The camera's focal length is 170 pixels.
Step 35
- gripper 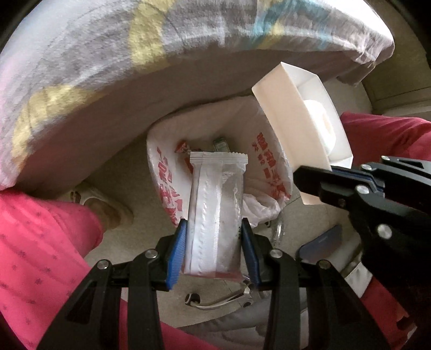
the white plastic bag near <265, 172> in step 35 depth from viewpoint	358 millimetres.
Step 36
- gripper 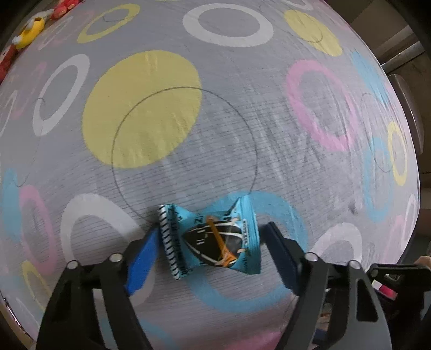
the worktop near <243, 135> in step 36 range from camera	116 millimetres.
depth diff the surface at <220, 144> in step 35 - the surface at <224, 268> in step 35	327 millimetres.
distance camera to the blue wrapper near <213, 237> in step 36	88 millimetres.
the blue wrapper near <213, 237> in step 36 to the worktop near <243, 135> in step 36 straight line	74 millimetres.
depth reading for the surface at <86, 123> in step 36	107 millimetres.
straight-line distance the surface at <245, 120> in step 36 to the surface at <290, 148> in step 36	42 millimetres.
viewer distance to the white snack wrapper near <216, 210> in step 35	115 millimetres.
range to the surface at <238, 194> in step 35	120 millimetres.
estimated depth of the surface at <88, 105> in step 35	68 millimetres.
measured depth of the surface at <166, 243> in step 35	90 millimetres.
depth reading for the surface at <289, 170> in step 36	118 millimetres.
